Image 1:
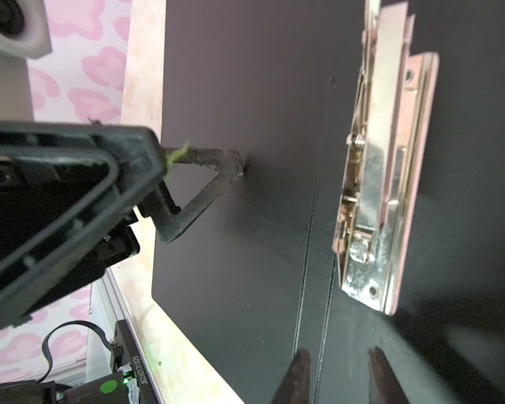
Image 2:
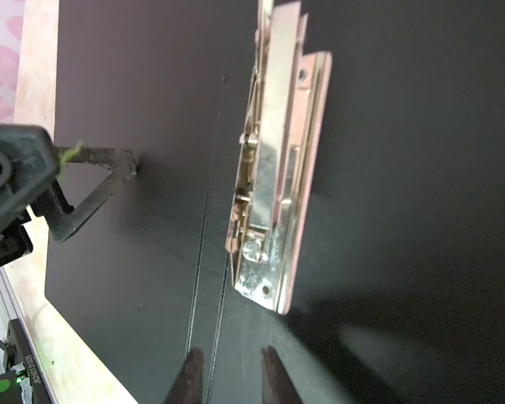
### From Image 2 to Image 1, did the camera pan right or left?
Left

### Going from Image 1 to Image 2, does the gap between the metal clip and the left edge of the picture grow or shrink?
Shrink

